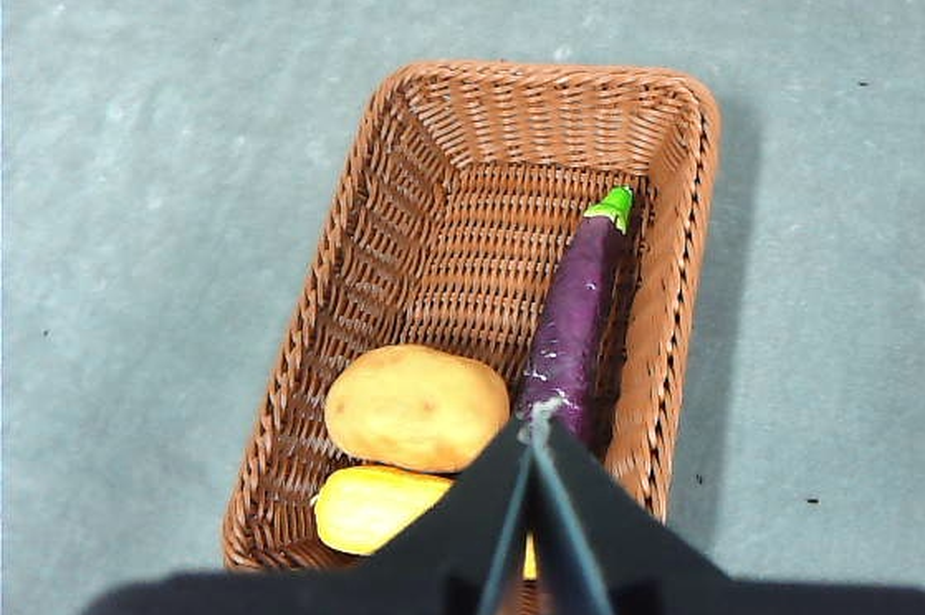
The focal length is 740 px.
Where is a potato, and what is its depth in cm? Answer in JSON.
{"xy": [416, 407], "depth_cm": 33.1}
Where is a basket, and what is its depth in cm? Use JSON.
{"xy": [670, 240], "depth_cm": 35.9}
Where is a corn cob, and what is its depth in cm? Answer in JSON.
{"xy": [373, 506], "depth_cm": 33.4}
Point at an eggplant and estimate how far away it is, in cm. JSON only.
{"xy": [575, 314], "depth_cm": 35.7}
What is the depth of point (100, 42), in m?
0.558
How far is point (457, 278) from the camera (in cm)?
42.1
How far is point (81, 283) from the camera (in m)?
0.474
